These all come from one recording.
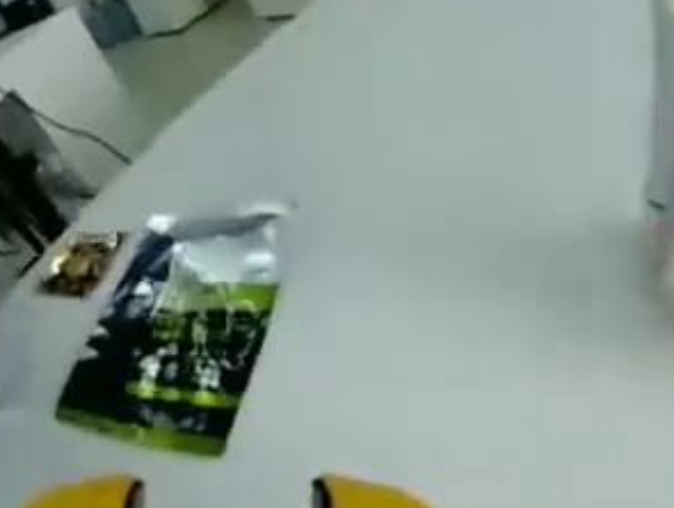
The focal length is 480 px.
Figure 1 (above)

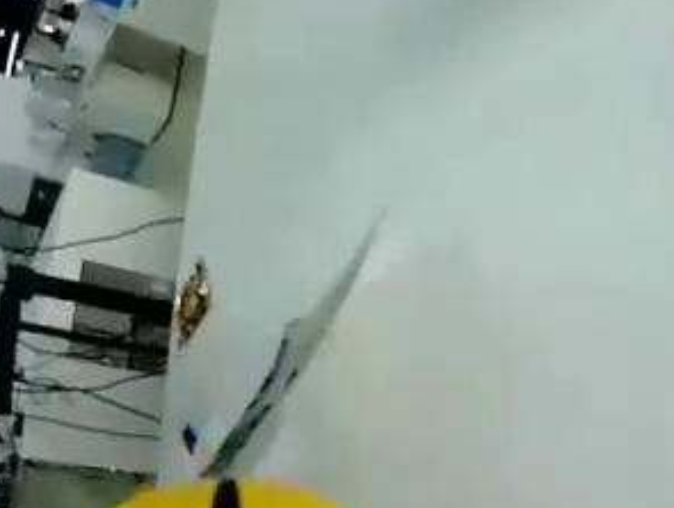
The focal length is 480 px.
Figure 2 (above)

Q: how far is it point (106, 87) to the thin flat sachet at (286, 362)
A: 371.9cm
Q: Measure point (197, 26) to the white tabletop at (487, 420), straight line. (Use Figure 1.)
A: 372.7cm
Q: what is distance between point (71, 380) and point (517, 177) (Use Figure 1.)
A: 28.0cm
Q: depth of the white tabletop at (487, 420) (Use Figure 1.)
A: 17.5cm
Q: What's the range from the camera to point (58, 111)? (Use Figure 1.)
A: 155.1cm
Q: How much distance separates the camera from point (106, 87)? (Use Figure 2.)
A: 327.3cm
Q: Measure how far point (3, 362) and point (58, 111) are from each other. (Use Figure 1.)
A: 165.5cm
